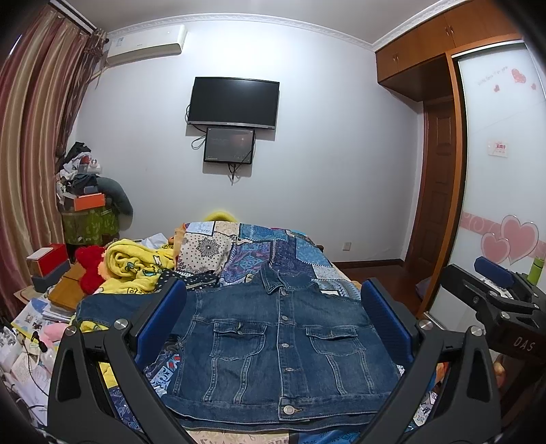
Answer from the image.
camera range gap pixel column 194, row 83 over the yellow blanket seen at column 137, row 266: 78 centimetres
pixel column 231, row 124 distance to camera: 154 centimetres
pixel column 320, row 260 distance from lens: 104 centimetres
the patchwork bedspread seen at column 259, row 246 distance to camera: 95 centimetres
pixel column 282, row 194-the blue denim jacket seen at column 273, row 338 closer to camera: The blue denim jacket seen at column 273, row 338
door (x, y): column 440, row 205
